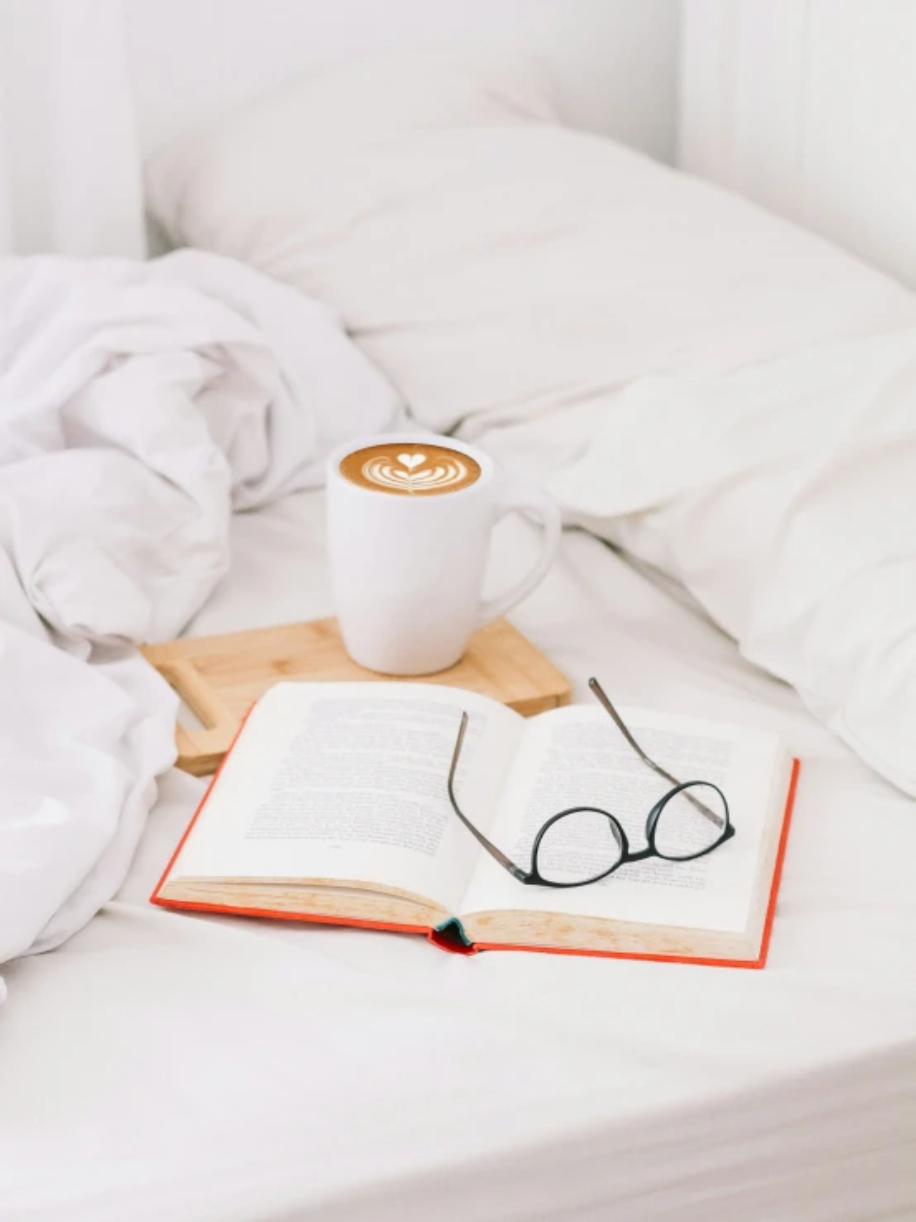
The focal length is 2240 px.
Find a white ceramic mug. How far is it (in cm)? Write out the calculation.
Pixel: (422, 559)
Endpoints: (348, 652), (496, 470)
Size in pixels = sqrt((496 - 348)^2 + (652 - 470)^2) = 235 px
Physical size ≈ 12.9 cm
Distance = focal length * physical size / size in pixels = 2240 * 12.9 / 235 = 123.0 cm
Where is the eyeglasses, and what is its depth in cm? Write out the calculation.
Pixel: (604, 834)
Endpoints: (472, 834), (729, 821)
Size in pixels = sqrt((729 - 472)^2 + (834 - 821)^2) = 257 px
Physical size ≈ 12.3 cm
Distance = focal length * physical size / size in pixels = 2240 * 12.3 / 257 = 107.2 cm
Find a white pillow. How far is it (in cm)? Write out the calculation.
Pixel: (498, 240)
Endpoints: (154, 161), (895, 313)
Size in pixels = sqrt((895 - 154)^2 + (313 - 161)^2) = 756 px
Physical size ≈ 54.9 cm
Distance = focal length * physical size / size in pixels = 2240 * 54.9 / 756 = 162.7 cm
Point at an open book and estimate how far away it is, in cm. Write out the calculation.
Pixel: (425, 872)
Endpoints: (202, 802), (782, 842)
Size in pixels = sqrt((782 - 202)^2 + (842 - 802)^2) = 581 px
Physical size ≈ 28.1 cm
Distance = focal length * physical size / size in pixels = 2240 * 28.1 / 581 = 108.3 cm
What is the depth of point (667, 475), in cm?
131.0
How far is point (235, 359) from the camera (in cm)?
146.0
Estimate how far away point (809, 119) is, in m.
1.835
